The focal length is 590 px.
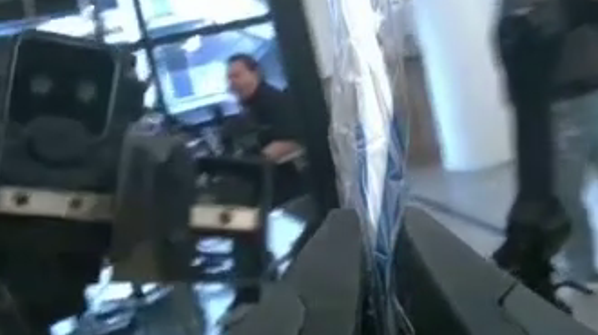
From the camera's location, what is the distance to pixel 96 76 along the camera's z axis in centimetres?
27.1

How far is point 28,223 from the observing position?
23.8 centimetres

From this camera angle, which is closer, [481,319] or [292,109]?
[481,319]

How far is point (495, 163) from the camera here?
500.0cm

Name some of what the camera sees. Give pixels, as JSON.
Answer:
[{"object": "person", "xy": [571, 75]}, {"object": "clear-wrapped toothbrush", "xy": [370, 19]}]

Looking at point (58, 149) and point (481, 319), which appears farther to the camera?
point (58, 149)

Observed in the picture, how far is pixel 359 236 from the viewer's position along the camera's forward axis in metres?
0.093

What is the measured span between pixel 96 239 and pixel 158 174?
36 millimetres

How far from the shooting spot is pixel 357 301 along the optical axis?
7.1 cm

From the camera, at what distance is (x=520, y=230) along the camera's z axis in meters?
0.777

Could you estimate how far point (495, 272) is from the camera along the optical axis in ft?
0.253

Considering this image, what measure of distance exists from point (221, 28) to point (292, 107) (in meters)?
3.926

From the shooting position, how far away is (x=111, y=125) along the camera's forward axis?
0.269 meters

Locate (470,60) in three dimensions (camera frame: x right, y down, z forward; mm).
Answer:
(1434, -896, 4801)

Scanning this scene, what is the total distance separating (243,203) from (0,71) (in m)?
0.122

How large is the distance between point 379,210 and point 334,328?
0.114 feet

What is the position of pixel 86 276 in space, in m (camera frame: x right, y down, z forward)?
(-0.087, 0.044, 0.248)

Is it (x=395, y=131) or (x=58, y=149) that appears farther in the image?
(x=58, y=149)
